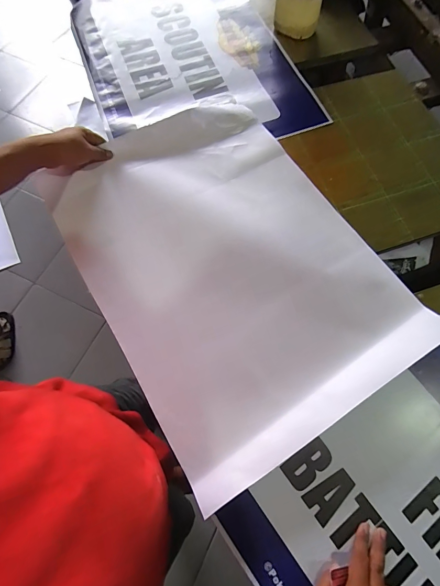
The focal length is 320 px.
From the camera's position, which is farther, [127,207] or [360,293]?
[127,207]

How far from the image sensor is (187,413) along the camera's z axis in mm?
460

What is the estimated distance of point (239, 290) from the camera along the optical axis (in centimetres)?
51.9

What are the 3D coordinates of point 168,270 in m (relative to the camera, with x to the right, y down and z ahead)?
(-0.082, -0.036, 0.529)

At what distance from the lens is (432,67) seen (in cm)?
68.1

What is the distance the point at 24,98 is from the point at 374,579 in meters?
2.474

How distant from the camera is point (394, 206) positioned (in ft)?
1.886

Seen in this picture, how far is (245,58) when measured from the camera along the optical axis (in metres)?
0.718

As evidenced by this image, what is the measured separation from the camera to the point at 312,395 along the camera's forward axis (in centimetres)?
45.3

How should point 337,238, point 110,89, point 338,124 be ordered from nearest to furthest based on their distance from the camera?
point 337,238 → point 338,124 → point 110,89

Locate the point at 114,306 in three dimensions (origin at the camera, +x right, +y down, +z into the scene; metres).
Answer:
(-0.163, 0.022, 0.509)

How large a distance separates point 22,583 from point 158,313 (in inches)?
13.46

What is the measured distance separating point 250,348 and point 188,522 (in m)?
0.589

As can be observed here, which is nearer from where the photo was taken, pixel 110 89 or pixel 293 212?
pixel 293 212

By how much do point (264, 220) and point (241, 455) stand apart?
1.228 ft

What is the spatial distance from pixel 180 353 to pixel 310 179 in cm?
39.7

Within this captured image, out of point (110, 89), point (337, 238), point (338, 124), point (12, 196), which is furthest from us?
point (12, 196)

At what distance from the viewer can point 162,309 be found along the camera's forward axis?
51.0 centimetres

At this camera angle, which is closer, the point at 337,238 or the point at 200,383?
the point at 200,383

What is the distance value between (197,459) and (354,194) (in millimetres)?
517

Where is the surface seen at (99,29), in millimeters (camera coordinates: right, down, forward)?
(-278, -613, 769)

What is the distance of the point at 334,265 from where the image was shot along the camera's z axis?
52.7 centimetres

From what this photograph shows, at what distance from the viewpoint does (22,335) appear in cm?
145.8
